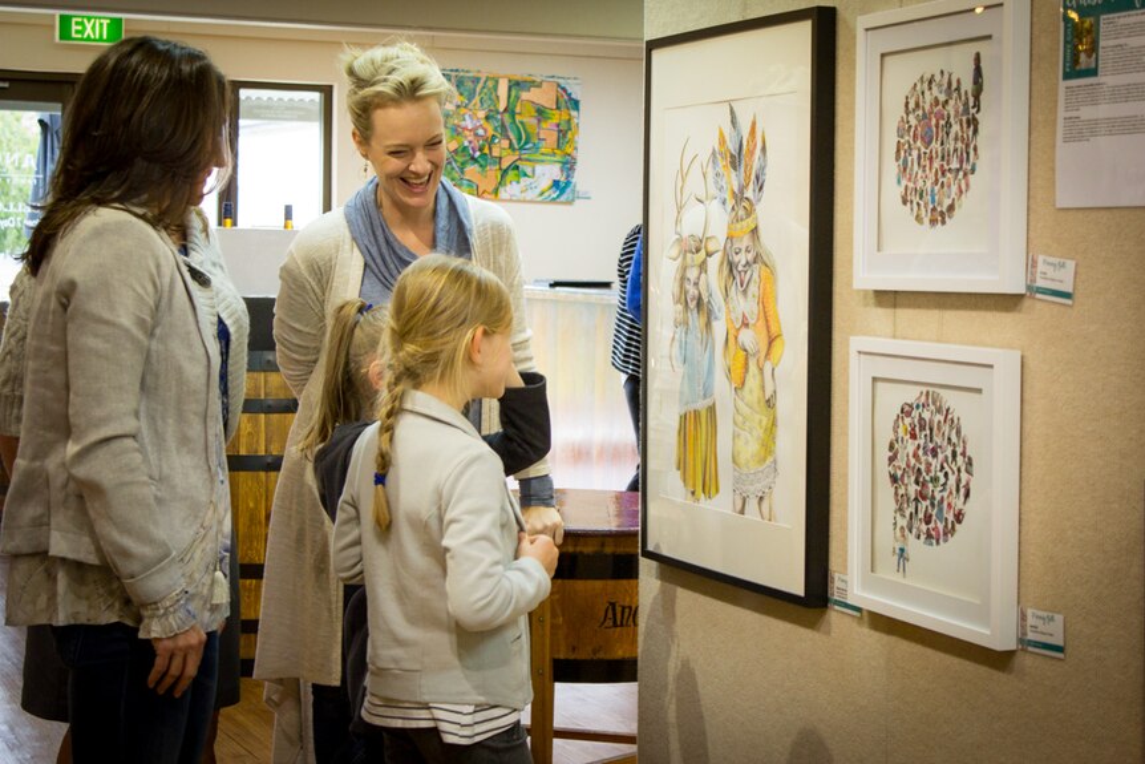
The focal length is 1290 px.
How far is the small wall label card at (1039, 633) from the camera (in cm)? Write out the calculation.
Edge pixels: (1041, 610), (1041, 655)
Real span ≈ 6.4 cm
Apparent span = 655 - 610 = 45 px
Distance from the camera = focal length · real span / apparent span = 1290 · 6.4 / 45 = 183.5 cm
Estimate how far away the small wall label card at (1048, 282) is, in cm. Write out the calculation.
Edge pixels: (1051, 256), (1051, 302)
Real span ≈ 6.4 cm
Apparent span = 302 - 256 = 46 px
Distance from the camera = focal length · real span / apparent span = 1290 · 6.4 / 46 = 179.5 cm
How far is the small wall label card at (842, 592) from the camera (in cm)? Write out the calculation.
Edge pixels: (834, 572), (853, 616)
Real span ≈ 8.2 cm
Apparent span = √((853 - 834)² + (616 - 572)²) = 48 px
Distance from the camera = focal length · real span / apparent span = 1290 · 8.2 / 48 = 220.4 cm
